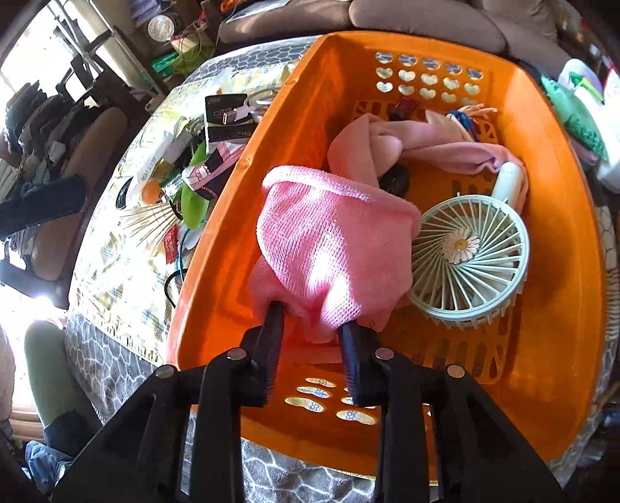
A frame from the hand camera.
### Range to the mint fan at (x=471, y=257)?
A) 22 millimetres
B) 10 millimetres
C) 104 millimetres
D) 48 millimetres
C

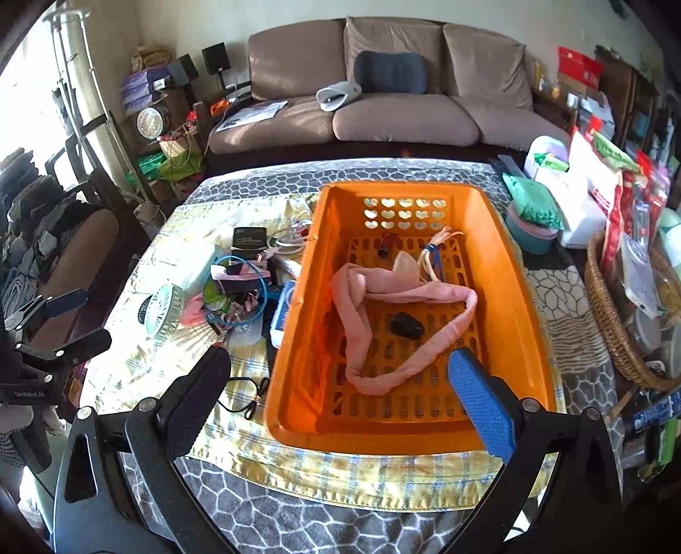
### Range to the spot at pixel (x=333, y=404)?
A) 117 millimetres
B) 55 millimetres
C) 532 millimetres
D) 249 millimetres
D

